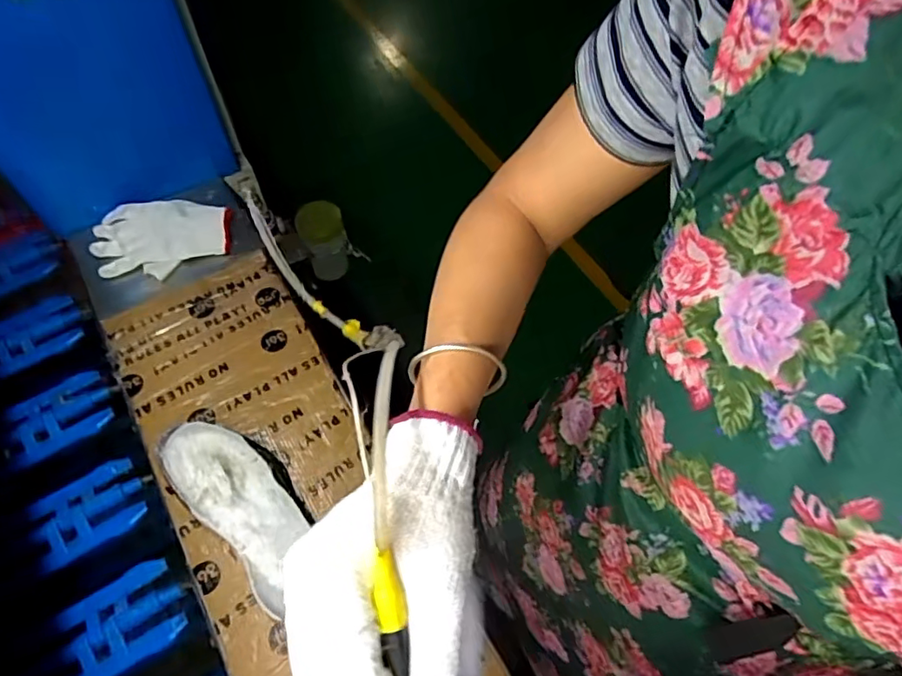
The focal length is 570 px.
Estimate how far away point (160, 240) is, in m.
0.795
